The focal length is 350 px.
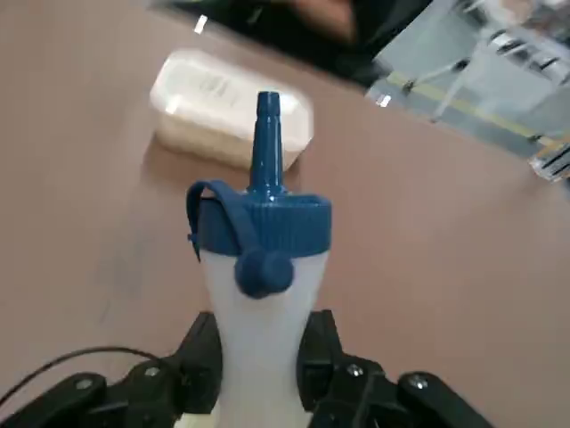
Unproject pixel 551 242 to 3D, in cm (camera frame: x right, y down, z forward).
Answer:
(50.6, 4.7, 65.5)

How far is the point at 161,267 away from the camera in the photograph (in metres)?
0.34

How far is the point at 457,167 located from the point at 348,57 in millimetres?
516

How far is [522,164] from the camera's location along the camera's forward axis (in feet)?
2.69

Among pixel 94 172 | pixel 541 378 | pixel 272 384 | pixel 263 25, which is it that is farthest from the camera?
pixel 263 25

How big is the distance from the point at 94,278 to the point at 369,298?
0.29 metres

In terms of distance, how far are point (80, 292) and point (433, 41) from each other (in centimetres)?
438.6

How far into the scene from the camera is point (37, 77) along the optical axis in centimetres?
41.8

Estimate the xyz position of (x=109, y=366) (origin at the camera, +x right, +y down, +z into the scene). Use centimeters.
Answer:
(-14.2, 11.8, 27.2)

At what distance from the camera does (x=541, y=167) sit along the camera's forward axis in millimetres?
840

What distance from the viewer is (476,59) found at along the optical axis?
218.7cm

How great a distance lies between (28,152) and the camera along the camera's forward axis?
0.35 m

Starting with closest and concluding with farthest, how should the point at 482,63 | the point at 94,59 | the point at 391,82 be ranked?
the point at 94,59, the point at 482,63, the point at 391,82

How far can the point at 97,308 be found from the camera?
29.4 centimetres

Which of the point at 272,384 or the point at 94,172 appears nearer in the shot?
the point at 272,384

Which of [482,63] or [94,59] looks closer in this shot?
[94,59]

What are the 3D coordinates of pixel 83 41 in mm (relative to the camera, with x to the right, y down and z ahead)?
(-292, -251, 487)

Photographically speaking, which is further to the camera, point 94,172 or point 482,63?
point 482,63

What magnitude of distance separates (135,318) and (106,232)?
0.308 feet

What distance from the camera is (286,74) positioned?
0.65 meters

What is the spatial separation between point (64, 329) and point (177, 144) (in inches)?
9.59

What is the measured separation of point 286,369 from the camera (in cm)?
11.2

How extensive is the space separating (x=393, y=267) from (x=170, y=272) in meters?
0.28
